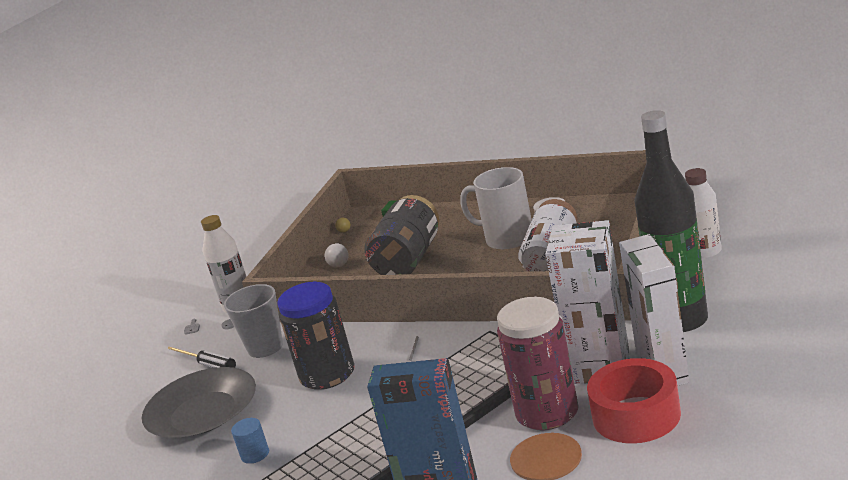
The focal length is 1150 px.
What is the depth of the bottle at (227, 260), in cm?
181.2
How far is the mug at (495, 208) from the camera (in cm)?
193.1
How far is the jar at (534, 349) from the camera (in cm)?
139.9
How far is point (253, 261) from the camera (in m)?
2.017
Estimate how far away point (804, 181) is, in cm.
184.6
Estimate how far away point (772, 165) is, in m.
1.920
